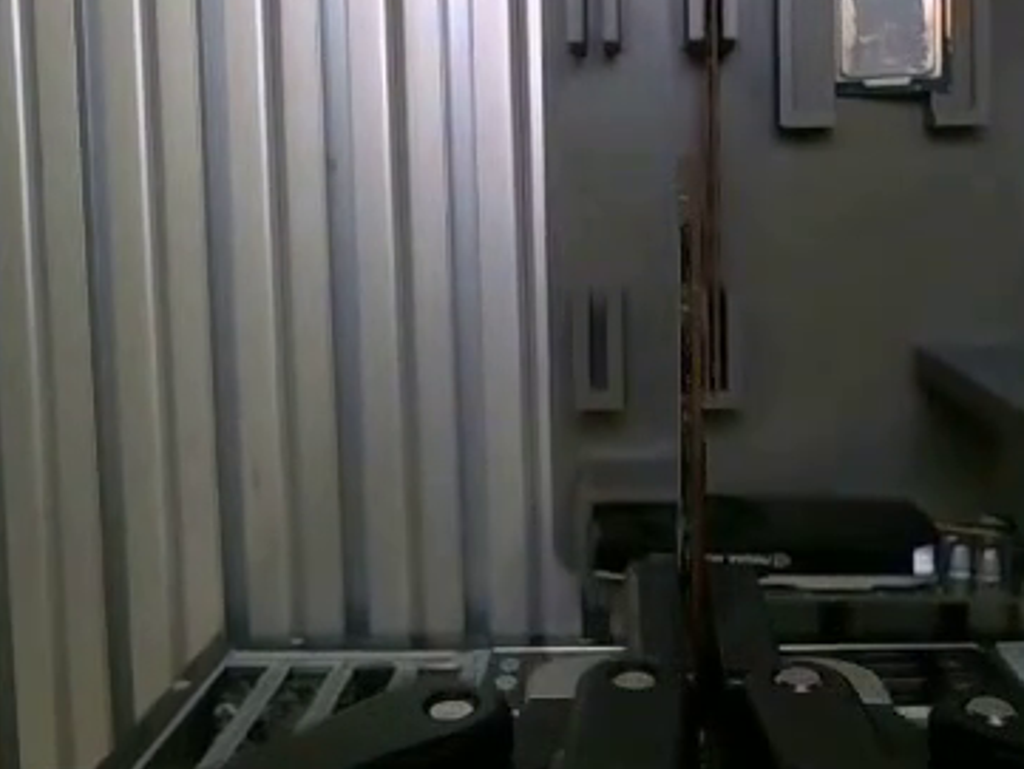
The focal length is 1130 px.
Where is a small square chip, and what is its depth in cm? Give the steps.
Pixel: (889, 35)
Endpoints: (835, 31), (948, 31)
Span in pixels = 948 - 835 = 113 px
True span ≈ 3.4 cm
Distance from the camera = focal length * true span / span in pixels = 1130 * 3.4 / 113 = 34.0 cm
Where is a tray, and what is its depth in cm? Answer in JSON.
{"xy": [838, 270], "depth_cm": 35.3}
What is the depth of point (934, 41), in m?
0.338
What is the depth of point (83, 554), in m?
0.365
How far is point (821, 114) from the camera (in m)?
0.341
